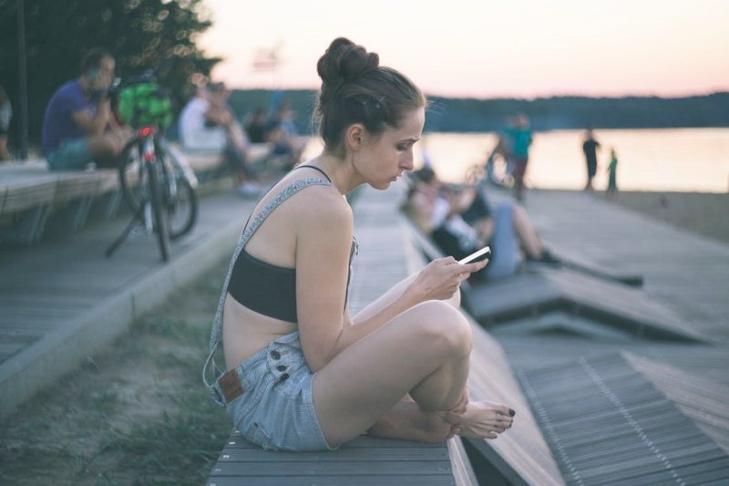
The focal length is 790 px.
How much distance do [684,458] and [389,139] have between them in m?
1.95

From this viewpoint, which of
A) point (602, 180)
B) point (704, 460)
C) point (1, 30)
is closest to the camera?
point (704, 460)

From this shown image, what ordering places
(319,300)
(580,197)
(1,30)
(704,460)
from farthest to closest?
(580,197) → (1,30) → (704,460) → (319,300)

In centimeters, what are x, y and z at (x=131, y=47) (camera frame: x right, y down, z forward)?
(-416, -349, 1405)

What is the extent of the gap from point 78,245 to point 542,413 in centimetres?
424

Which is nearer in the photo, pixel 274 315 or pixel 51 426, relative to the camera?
pixel 274 315

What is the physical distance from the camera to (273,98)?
22.6 m

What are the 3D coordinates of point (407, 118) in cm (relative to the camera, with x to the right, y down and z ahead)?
(14, -40, 256)

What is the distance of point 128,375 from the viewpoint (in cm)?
427

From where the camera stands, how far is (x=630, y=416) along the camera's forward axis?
3.99 meters

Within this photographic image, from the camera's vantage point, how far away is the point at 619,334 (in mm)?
6703

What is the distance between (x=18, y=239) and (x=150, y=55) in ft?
32.5

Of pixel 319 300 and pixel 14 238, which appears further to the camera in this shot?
pixel 14 238

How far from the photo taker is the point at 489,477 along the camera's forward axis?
3.28m

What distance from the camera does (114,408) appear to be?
3.80m

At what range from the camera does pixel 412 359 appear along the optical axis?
8.07ft

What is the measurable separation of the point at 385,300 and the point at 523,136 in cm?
2061

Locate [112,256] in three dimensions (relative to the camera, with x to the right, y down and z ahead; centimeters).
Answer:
(-204, 11, 635)

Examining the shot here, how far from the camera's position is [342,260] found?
246 cm

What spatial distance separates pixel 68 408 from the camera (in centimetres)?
368

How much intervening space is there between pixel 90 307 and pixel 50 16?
678 cm

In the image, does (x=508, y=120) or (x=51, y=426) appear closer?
(x=51, y=426)

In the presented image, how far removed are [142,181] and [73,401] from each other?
10.5 feet
